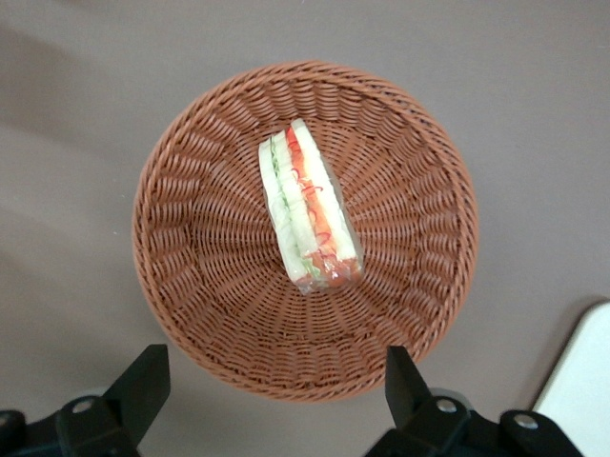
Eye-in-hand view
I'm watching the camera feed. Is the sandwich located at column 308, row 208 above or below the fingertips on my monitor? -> above
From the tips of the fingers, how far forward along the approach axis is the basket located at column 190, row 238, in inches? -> 7.8 inches
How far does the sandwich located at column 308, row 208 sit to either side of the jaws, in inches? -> 0.5 inches to the right
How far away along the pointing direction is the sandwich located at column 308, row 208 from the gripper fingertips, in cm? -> 9.9 centimeters
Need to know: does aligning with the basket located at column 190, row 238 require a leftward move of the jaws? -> yep
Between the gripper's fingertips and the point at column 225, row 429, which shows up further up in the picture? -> the gripper's fingertips
